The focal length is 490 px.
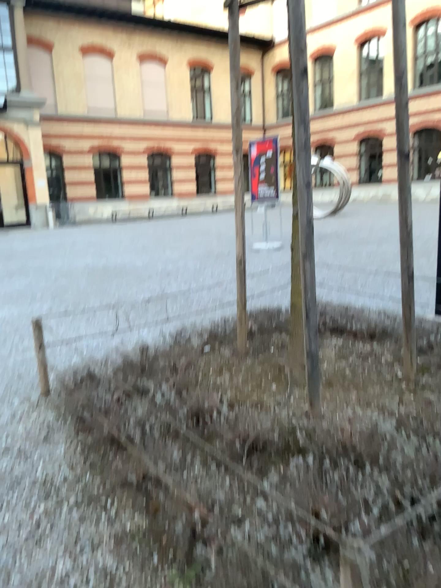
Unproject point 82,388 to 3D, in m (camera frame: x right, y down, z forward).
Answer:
(-0.89, 0.65, 3.16)

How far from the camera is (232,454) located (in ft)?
8.06

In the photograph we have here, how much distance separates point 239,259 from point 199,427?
1415 millimetres

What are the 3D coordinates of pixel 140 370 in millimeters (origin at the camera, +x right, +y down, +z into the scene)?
(-508, 526, 3121)

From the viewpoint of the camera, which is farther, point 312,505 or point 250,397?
point 250,397

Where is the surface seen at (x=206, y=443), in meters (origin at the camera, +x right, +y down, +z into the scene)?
(-0.07, 0.81, 2.55)

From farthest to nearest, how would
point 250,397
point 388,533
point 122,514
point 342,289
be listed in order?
point 342,289 → point 250,397 → point 122,514 → point 388,533

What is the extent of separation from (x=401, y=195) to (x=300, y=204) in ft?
1.91

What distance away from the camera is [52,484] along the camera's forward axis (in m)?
2.49

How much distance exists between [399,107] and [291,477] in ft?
6.59

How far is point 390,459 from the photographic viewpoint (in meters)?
2.12

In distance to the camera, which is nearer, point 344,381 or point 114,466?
point 114,466

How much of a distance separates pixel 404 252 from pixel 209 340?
1608mm

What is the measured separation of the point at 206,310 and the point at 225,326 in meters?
0.44

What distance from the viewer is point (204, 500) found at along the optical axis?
85.1 inches

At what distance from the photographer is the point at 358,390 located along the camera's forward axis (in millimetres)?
2945

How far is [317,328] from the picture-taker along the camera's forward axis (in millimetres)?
3836

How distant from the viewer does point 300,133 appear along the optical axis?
2889 millimetres

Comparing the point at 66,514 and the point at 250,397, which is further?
the point at 250,397

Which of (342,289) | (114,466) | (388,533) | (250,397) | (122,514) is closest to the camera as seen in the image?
(388,533)

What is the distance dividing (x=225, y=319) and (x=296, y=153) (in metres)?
1.65

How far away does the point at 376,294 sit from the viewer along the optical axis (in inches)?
184

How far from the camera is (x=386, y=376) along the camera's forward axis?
122 inches
